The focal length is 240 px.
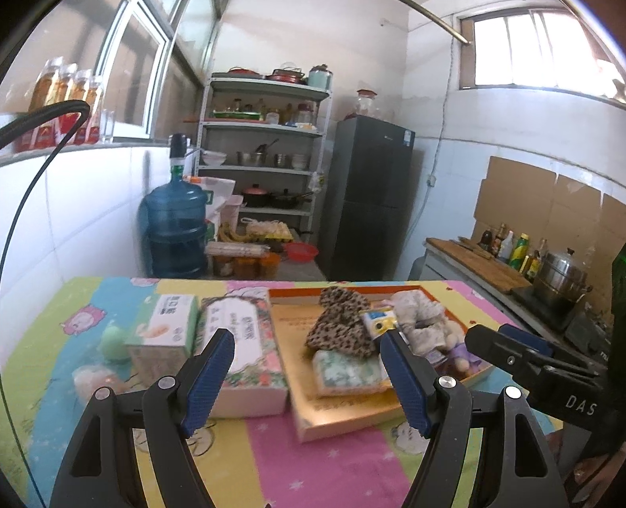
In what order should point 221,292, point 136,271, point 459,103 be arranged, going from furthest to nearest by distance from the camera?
1. point 459,103
2. point 136,271
3. point 221,292

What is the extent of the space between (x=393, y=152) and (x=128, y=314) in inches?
79.87

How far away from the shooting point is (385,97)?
2.160 meters

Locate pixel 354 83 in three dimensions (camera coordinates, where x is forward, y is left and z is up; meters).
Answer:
(2.021, -0.424, 1.742)

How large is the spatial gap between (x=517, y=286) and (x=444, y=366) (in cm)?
93.2

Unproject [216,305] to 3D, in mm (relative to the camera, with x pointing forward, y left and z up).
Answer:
(260, 111, -58)

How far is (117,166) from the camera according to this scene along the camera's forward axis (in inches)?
20.93

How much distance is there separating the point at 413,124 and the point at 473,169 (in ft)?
2.993

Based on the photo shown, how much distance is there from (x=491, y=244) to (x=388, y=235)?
1011 millimetres

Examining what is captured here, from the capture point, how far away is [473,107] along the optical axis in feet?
4.391

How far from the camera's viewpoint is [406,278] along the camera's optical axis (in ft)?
7.317

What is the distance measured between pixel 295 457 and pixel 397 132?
2093mm

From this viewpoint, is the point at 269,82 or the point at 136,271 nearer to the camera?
the point at 136,271

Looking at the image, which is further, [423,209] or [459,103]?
[423,209]

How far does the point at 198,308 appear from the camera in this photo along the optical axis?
26.0 centimetres

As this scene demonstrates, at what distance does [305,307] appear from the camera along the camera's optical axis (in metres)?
0.379

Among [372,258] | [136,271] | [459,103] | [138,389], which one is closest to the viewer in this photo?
[138,389]

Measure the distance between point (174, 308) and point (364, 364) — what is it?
0.217m

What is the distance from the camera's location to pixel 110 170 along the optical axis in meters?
0.492

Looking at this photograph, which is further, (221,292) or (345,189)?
(345,189)

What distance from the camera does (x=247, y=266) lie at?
1.007m

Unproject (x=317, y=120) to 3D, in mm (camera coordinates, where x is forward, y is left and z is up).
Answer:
(2083, -48, 1272)

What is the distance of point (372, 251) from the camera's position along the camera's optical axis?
2.186 meters
